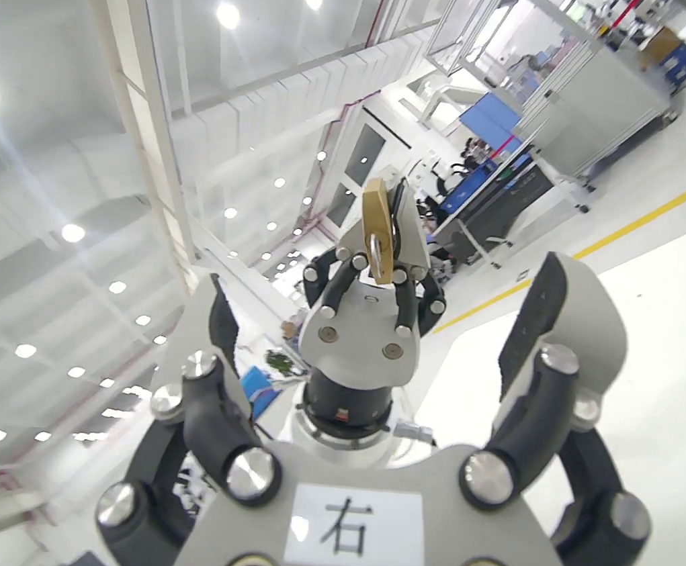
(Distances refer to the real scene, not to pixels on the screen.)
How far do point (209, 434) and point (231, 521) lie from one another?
0.066 ft

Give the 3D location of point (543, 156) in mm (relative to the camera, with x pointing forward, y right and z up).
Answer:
(2716, 1829, 1162)

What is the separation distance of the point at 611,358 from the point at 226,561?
101 mm

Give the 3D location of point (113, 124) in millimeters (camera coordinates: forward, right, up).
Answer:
(3191, -2441, 1681)

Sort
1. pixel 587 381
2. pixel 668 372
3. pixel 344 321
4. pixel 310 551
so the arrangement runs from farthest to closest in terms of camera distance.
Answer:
pixel 668 372 → pixel 344 321 → pixel 587 381 → pixel 310 551

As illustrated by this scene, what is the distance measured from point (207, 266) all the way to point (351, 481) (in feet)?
17.304

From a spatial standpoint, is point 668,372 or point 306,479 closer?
point 306,479

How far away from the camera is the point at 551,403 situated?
76mm

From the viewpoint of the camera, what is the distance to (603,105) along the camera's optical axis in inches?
88.55

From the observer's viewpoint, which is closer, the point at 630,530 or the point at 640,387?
the point at 630,530

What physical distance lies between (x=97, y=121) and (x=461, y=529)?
14.602 feet

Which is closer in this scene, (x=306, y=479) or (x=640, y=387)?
(x=306, y=479)

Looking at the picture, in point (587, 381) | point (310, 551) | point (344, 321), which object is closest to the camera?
point (310, 551)

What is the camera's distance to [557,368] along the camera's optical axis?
0.081 m

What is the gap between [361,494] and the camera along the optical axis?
67mm

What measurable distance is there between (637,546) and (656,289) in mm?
427

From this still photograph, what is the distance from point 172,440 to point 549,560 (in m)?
0.088

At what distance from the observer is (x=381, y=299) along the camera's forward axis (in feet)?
0.635

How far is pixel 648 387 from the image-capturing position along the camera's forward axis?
29.0cm

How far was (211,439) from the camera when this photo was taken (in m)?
0.077

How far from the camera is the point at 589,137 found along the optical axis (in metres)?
2.427

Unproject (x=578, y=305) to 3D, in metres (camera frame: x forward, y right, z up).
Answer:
(0.087, 0.066, -0.006)

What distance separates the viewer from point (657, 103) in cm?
201.6
